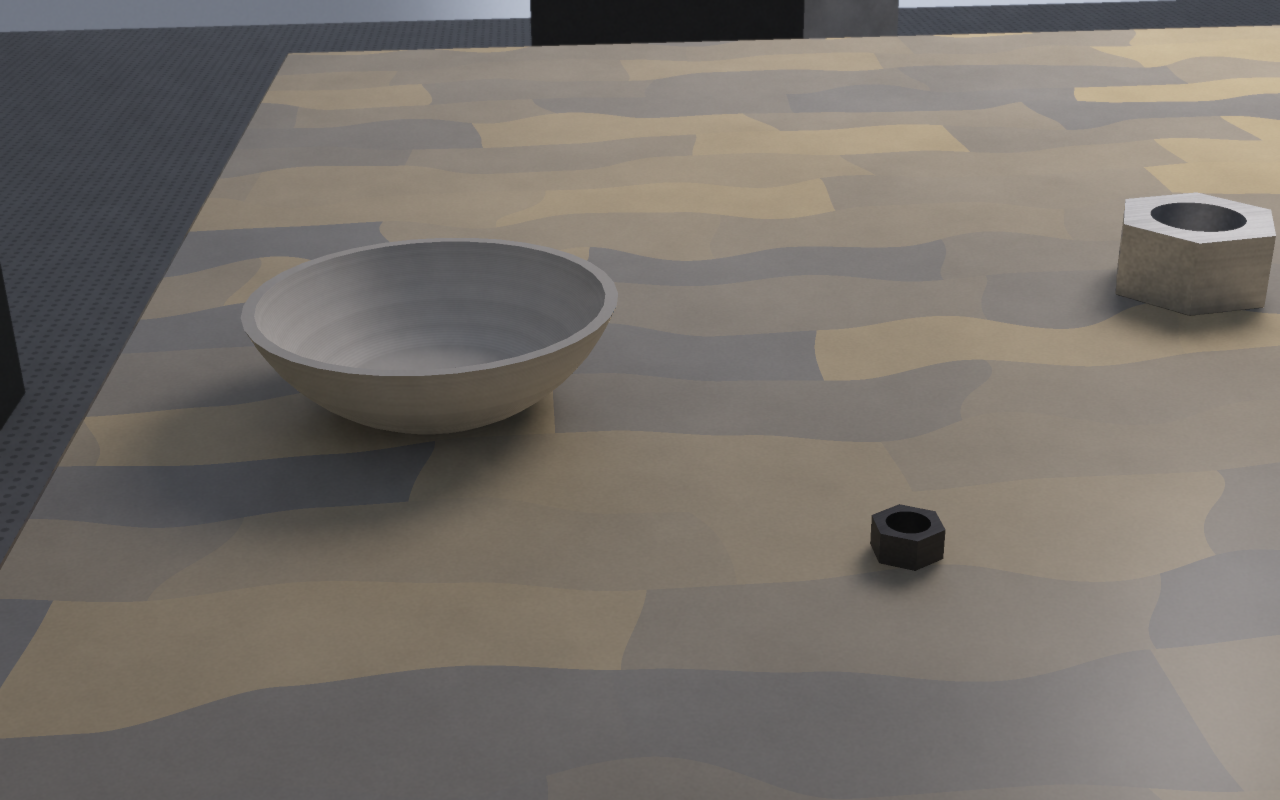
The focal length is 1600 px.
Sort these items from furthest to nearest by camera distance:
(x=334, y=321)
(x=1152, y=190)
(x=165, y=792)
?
(x=1152, y=190)
(x=334, y=321)
(x=165, y=792)

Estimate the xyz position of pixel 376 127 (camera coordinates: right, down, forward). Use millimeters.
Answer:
(-99, -103, 603)

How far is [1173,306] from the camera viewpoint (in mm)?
427

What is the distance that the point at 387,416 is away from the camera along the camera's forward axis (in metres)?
0.348

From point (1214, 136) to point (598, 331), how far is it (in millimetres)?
319

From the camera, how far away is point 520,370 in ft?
1.123

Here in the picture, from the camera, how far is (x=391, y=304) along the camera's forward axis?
0.406 metres

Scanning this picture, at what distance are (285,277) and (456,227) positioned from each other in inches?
4.55

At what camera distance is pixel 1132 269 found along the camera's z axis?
43.3cm

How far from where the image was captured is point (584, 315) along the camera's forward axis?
385 millimetres

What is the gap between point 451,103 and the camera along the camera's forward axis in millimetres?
634

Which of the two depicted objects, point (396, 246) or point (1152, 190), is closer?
point (396, 246)

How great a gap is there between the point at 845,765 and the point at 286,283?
19.7 centimetres

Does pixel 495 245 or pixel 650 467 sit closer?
pixel 650 467

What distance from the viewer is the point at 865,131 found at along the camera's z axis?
0.590m

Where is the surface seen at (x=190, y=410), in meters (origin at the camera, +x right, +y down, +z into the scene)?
(-0.106, 0.002, 0.379)

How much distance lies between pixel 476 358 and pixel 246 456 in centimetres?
6.5
